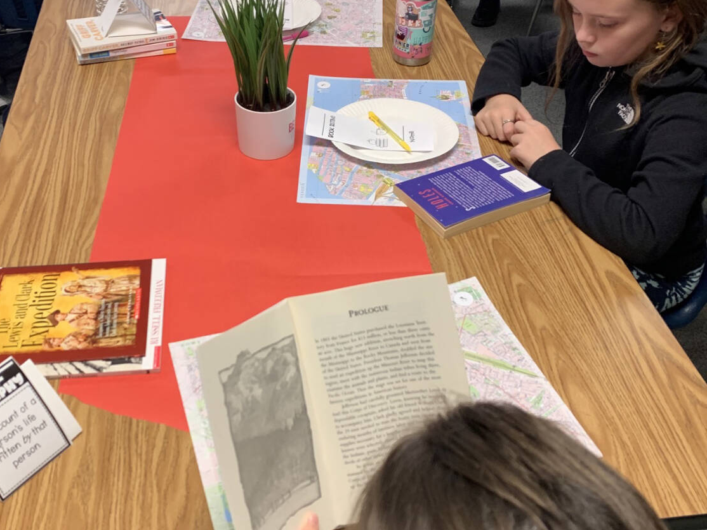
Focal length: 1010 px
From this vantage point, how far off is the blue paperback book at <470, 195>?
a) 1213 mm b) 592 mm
a) 1213 mm
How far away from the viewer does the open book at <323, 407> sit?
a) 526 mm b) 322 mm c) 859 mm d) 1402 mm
c) 859 mm
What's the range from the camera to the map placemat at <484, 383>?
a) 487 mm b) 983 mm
b) 983 mm
